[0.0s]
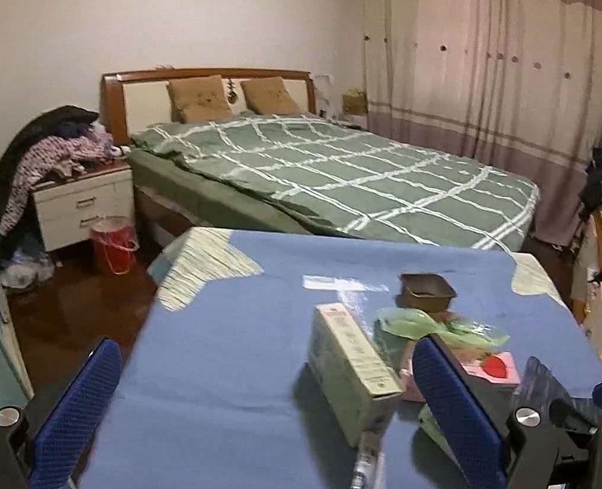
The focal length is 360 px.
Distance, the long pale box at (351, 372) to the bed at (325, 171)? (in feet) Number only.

5.0

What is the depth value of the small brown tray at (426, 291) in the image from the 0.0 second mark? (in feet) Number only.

1.5

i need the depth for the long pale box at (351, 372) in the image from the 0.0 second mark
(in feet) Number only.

0.9

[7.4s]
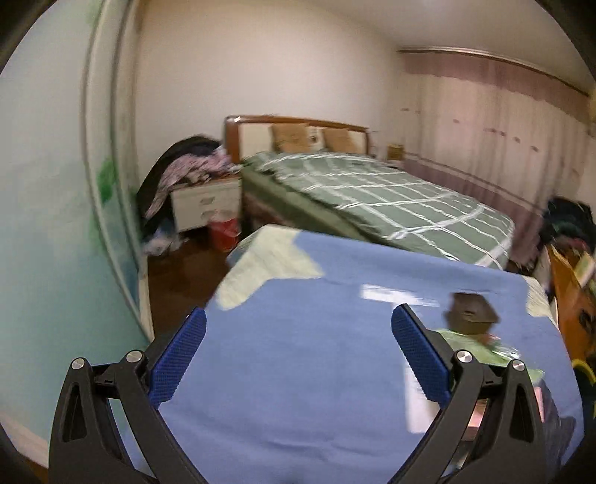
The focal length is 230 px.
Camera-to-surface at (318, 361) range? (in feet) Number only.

0.7

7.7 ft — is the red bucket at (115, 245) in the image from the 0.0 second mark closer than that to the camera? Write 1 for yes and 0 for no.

1

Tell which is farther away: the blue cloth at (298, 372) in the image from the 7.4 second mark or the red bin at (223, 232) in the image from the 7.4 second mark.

red bin

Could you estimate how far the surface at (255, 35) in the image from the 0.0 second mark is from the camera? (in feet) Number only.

8.6

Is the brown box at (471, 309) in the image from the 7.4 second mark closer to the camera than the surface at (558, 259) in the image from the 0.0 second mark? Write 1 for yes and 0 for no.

1

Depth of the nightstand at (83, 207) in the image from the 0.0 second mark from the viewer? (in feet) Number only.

5.6

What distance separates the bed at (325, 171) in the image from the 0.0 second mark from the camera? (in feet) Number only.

5.7

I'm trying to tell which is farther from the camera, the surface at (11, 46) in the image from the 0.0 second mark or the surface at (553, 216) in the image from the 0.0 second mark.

surface at (553, 216) in the image from the 0.0 second mark

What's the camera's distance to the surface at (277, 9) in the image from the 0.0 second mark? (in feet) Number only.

8.7

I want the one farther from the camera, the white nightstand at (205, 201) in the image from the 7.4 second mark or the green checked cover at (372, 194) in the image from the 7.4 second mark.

white nightstand

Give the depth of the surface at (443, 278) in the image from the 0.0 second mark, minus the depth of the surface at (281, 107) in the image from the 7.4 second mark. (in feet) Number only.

-5.3

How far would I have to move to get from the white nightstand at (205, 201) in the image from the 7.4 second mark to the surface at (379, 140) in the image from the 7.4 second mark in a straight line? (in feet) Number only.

8.8

